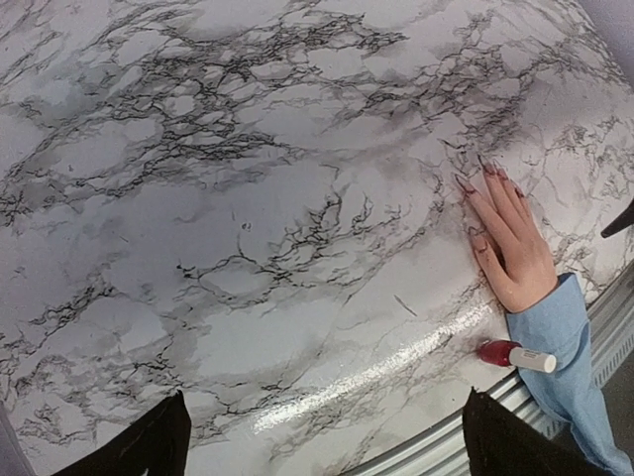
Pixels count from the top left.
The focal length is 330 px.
Find a polish bottle. Give the pixel, then the depth in mm.

(500, 353), 259 mm

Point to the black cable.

I can't see the black cable here.

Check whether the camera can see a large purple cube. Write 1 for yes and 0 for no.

0

